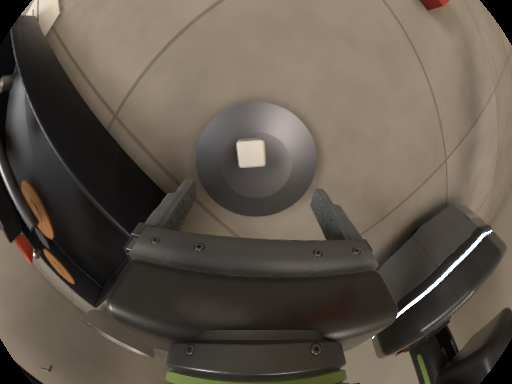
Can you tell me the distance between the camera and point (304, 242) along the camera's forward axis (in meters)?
0.08

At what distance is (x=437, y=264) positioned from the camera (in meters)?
0.21

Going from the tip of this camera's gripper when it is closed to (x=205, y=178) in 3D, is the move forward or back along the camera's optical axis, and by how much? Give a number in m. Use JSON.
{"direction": "forward", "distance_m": 0.097}

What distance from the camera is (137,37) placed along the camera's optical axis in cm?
15.8

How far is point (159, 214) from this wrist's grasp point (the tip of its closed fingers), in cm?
8.8

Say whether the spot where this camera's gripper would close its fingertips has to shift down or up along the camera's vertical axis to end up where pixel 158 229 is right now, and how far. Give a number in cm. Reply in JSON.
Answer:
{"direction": "down", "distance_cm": 1.7}

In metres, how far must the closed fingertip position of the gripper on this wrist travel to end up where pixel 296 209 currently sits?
0.16

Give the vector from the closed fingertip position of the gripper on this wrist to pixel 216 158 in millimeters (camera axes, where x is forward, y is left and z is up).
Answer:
(79, 55, 48)

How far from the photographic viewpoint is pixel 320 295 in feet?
0.17

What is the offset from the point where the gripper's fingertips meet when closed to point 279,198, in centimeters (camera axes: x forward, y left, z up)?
(11.1, -3.8, -0.9)

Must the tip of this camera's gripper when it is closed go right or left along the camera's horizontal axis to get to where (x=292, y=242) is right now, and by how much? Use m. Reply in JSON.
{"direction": "right", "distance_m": 0.017}

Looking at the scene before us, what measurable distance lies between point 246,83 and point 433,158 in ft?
1.37

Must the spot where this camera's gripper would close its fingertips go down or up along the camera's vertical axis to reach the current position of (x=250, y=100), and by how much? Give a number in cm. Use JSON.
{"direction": "up", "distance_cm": 12.6}

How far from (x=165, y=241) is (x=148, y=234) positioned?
1.0 cm

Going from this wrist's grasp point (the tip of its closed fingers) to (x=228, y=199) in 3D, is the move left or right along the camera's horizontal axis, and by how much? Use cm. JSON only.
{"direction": "left", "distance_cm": 4.2}

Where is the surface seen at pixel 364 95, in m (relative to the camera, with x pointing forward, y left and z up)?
(0.210, -0.167, 0.148)

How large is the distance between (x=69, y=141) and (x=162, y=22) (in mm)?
221

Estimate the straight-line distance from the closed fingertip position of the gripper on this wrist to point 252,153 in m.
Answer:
0.07

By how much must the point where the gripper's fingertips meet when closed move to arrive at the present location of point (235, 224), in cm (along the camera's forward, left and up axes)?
(15.4, 3.6, -5.8)

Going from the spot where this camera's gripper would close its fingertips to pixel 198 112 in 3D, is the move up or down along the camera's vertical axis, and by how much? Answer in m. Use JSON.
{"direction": "up", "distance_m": 0.114}
